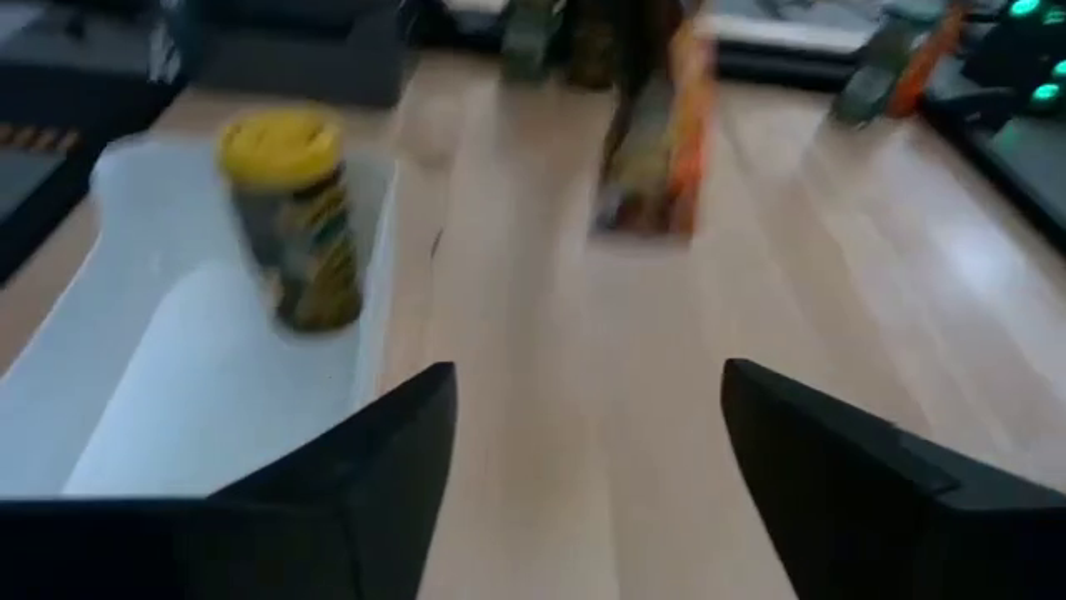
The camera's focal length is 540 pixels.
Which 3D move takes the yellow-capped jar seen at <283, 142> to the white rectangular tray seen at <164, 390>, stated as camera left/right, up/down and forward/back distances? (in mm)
left: 76mm, then down: 110mm, then forward: 37mm

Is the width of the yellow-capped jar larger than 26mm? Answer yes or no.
yes

